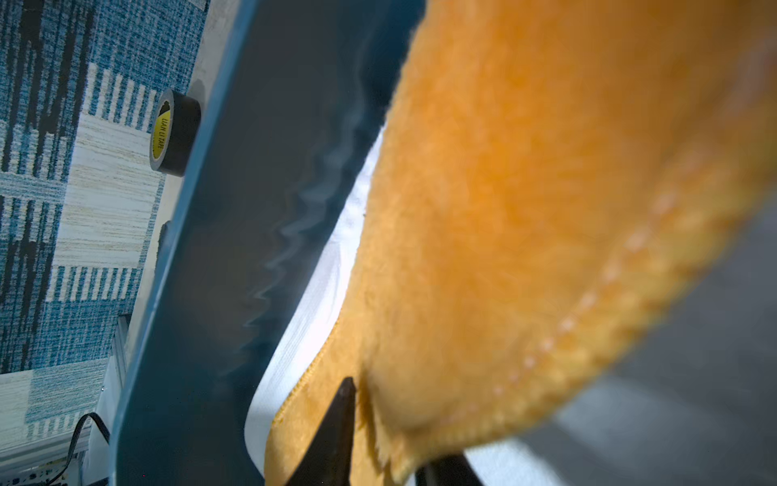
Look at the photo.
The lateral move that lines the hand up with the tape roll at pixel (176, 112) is 0.267 m to the left.
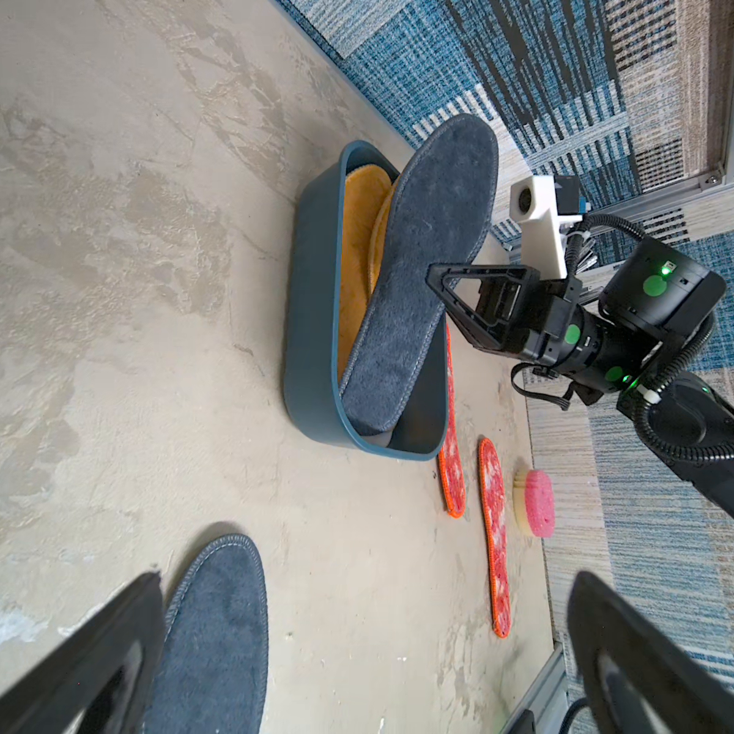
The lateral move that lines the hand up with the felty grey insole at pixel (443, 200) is 0.062 m to the right.
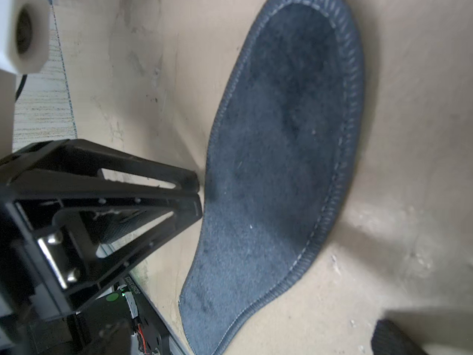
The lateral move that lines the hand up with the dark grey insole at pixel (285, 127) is 0.013 m to the right.
